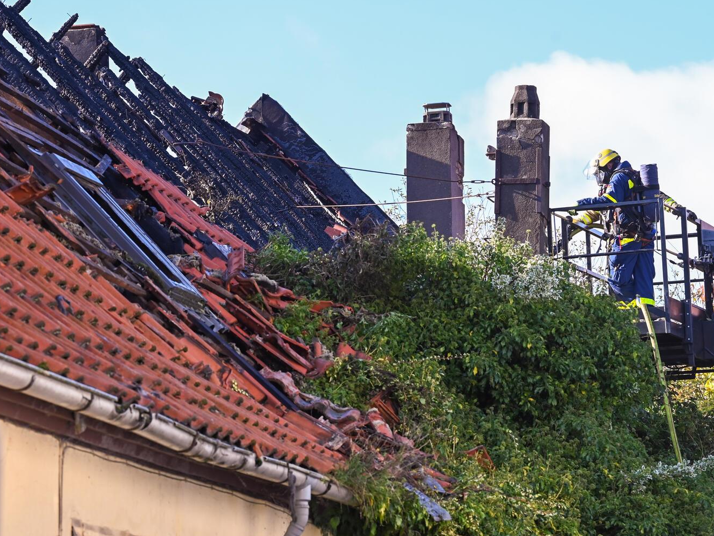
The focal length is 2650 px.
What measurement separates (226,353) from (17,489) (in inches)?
306

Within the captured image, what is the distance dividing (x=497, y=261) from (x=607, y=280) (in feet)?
14.2

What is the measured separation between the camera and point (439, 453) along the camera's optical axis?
837 inches

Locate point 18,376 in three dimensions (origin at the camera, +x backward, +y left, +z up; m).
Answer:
(-10.95, 1.40, -0.45)

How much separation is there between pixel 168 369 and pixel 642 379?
1198 centimetres

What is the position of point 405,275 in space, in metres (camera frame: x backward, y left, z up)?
(-26.52, -0.48, -0.07)

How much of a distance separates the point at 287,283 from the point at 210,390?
10.5 m

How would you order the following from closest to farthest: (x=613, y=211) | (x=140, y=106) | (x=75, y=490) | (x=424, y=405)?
(x=75, y=490)
(x=424, y=405)
(x=613, y=211)
(x=140, y=106)

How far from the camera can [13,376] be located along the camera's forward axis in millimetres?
10905

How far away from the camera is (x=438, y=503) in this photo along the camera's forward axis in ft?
60.6

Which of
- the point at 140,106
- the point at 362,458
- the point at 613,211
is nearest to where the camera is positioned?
the point at 362,458

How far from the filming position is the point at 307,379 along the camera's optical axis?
69.6 ft

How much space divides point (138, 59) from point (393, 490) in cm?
2363

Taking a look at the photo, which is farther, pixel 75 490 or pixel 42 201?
pixel 42 201

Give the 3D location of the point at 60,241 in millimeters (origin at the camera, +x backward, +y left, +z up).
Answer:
(-17660, 1974, 176)

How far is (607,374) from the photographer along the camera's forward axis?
85.6ft

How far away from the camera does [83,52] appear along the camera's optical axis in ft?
132

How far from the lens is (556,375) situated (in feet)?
83.7

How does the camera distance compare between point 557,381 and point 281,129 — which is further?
point 281,129

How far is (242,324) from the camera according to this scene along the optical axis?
2187 centimetres

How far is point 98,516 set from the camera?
13.0 meters

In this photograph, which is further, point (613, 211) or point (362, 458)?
point (613, 211)

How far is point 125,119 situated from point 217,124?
109 inches
